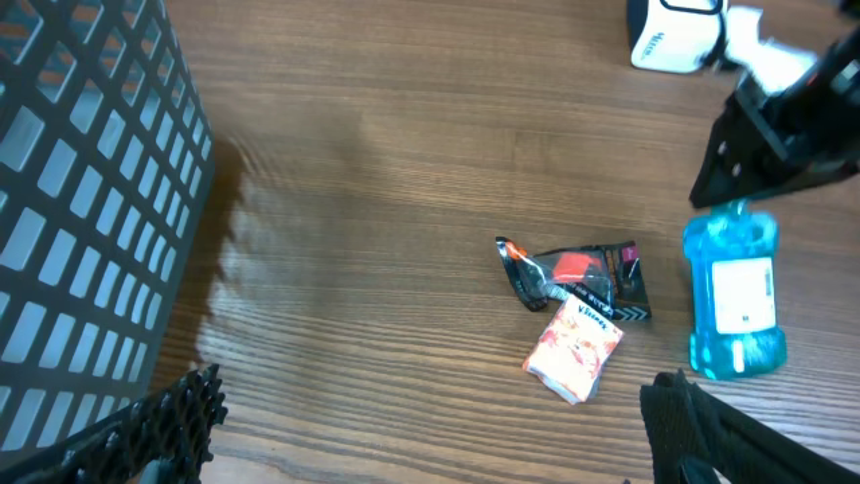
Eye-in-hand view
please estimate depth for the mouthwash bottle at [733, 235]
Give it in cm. 34.1 centimeters.
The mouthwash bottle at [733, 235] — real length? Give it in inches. 5.4 inches.
